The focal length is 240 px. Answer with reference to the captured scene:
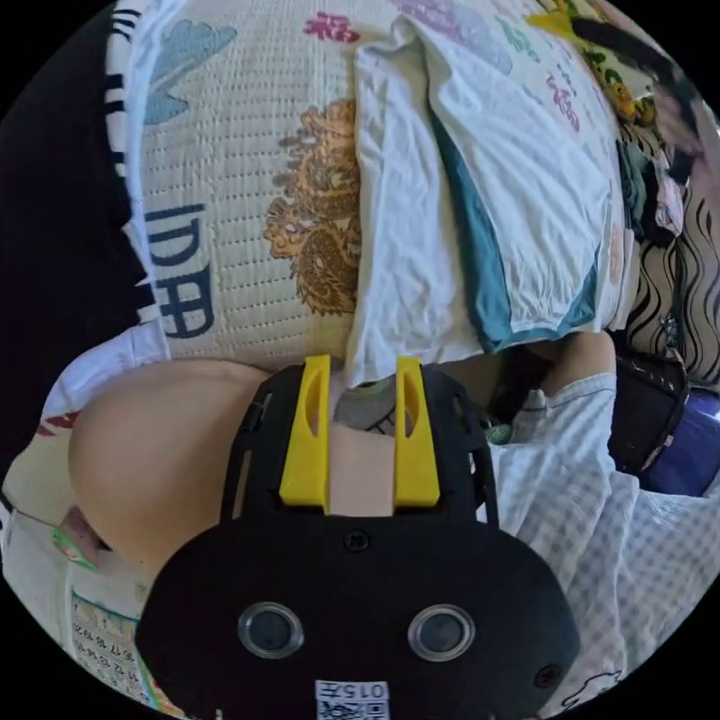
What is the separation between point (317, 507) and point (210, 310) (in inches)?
5.53

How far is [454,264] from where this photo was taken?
0.189 meters

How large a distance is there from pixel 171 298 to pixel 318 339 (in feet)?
0.359

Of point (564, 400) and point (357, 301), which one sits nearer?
point (357, 301)

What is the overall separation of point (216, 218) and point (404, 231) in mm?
130

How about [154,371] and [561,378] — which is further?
[561,378]

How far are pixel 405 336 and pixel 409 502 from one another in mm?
164

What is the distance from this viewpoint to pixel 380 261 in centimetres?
16.3

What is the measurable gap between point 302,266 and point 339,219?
42 millimetres

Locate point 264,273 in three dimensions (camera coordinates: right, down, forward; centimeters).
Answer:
(-6.3, -5.6, 14.4)

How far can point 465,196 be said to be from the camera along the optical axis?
157 mm

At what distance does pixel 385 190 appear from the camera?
0.468 ft

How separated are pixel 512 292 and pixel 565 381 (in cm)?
33.1

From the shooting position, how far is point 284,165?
120mm

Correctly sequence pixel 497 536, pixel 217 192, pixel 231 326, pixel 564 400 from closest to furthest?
pixel 497 536
pixel 217 192
pixel 231 326
pixel 564 400

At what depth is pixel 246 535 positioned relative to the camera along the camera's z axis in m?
0.047

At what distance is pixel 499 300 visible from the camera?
214mm

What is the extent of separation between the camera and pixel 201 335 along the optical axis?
5.87 inches

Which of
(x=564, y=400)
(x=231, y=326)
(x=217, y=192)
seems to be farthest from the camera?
(x=564, y=400)

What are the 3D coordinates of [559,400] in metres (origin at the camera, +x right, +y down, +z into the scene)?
(0.378, 0.081, 0.360)

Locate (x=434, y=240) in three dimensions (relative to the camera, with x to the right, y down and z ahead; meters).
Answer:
(0.059, -0.095, 0.173)

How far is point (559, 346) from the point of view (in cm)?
47.1

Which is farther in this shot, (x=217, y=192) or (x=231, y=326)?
(x=231, y=326)
